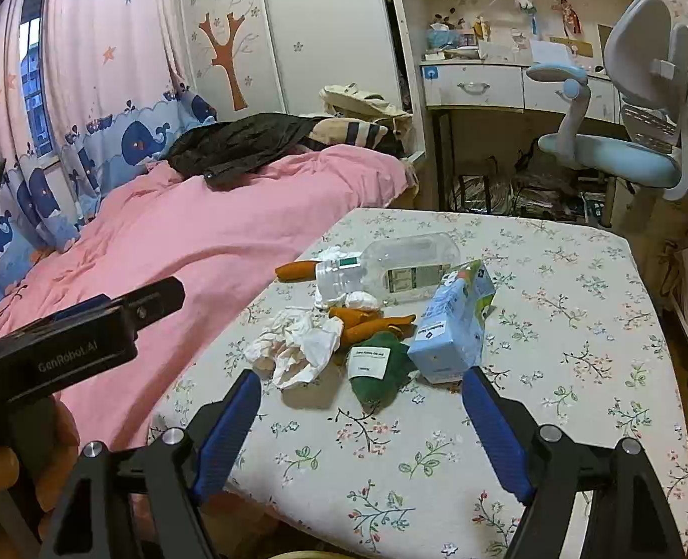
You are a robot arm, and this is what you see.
The spot at (593, 189) sits 1130 millimetres from the camera.
From the viewpoint of this photo, the spot at (343, 344) is 280 millimetres away.
The camera's distance to the spot at (442, 144) comes out to 1396 millimetres.
The range from the camera to the spot at (416, 91) is 1047 millimetres.
From the viewpoint of this photo, the spot at (339, 344) is 278 millimetres away.
